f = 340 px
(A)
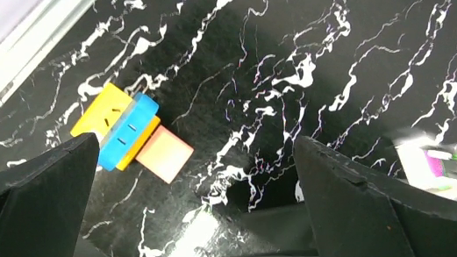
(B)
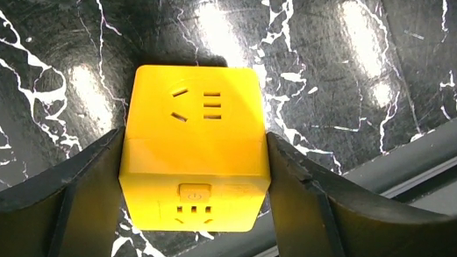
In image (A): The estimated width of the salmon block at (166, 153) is 4.2 centimetres.
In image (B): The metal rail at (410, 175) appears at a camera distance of 24.2 centimetres.
